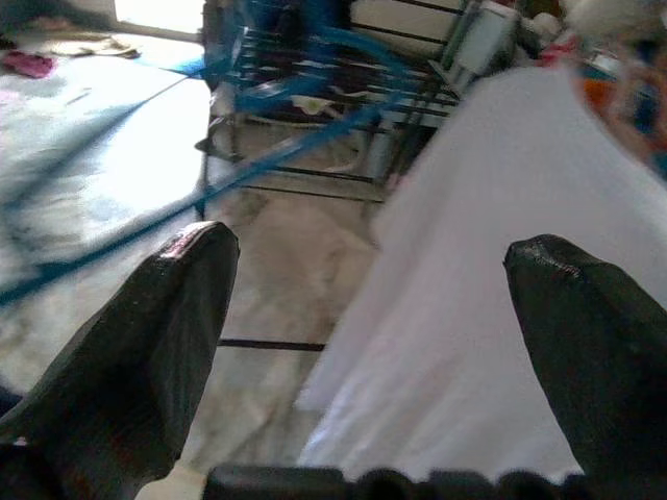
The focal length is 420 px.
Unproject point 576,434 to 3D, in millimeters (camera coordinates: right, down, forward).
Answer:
(43, 34, 75)

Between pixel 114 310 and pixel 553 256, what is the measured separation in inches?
3.26

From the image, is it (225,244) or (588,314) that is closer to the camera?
(588,314)

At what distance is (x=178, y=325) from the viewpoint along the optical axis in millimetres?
68

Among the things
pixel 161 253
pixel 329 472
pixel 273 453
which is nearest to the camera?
pixel 329 472

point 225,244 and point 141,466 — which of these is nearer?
point 141,466

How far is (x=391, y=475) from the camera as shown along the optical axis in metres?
0.06

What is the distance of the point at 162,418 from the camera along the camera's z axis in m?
0.07

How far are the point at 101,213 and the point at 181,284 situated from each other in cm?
134.1

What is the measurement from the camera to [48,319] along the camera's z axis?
91.9 cm

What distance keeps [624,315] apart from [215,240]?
76 mm

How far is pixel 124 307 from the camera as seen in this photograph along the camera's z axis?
65 millimetres

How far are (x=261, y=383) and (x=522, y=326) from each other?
34.55 inches

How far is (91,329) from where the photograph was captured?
6.3 centimetres

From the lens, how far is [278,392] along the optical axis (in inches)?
35.35

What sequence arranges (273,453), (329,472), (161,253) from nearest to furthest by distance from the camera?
1. (329,472)
2. (161,253)
3. (273,453)

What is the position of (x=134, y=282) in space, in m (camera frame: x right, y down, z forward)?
(-0.034, 0.006, 0.072)

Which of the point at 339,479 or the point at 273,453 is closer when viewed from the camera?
the point at 339,479

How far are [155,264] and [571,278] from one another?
0.08 meters

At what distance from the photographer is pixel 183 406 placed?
0.237ft

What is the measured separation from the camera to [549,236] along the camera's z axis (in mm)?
101

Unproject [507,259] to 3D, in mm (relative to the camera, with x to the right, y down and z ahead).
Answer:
(43, 3, 105)
